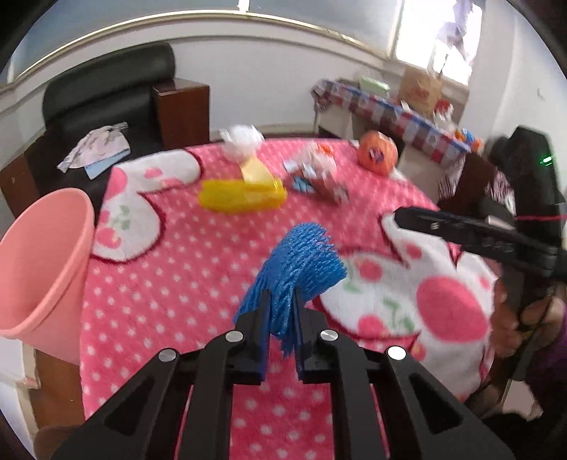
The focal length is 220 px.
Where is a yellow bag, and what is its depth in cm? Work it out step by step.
Location: (229, 197)
Opposite edges: (198, 196), (286, 196)
Apparent size = 286 - 198 = 88 px
Physical size ≈ 9.7 cm
Distance from the camera = focal length · physical size / apparent size = 220 · 9.7 / 88 = 24.2 cm
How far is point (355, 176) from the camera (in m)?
0.345
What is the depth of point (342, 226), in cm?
25.6
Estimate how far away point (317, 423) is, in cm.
11.1
